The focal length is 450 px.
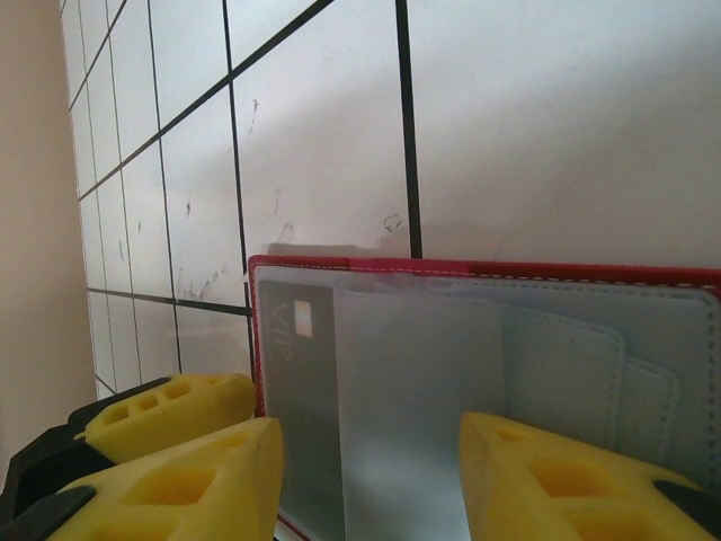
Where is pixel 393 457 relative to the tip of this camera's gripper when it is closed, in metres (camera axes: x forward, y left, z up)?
(0.024, -0.007, -0.014)

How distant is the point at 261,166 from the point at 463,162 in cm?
9.5

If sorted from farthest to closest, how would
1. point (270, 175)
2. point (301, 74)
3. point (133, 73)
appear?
1. point (133, 73)
2. point (270, 175)
3. point (301, 74)

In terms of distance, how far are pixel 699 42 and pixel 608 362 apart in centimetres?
5.2

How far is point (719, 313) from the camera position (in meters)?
0.065

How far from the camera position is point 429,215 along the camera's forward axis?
11.1cm

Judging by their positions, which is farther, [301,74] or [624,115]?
[301,74]

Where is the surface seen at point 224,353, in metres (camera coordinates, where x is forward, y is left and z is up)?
(0.217, 0.066, -0.038)

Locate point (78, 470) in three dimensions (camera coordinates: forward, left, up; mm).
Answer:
(159, 102, -71)

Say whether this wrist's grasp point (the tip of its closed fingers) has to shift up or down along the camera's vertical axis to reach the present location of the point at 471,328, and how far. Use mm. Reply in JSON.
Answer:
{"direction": "up", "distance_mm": 23}

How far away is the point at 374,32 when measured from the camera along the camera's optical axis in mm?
119

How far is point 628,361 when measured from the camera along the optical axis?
0.248ft

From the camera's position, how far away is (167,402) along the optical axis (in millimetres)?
173

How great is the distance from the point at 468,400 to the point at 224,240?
0.144 meters

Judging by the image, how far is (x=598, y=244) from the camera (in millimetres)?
81

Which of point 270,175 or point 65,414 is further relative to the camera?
point 65,414

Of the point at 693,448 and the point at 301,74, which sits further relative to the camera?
the point at 301,74

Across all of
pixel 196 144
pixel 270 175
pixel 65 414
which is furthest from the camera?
pixel 65 414

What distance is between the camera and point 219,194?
0.673 feet

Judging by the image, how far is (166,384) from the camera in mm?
186

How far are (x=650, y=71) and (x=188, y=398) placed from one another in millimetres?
175

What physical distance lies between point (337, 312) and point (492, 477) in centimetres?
6.9

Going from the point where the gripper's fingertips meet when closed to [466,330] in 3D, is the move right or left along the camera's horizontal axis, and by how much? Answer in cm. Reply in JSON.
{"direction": "right", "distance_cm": 2.1}

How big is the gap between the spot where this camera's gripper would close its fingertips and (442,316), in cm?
3.2

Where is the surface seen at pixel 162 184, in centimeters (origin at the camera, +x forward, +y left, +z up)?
(26.6, 11.9, 5.5)

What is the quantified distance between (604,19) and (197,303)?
0.710 ft

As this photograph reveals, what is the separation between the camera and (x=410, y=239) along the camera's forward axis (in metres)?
0.116
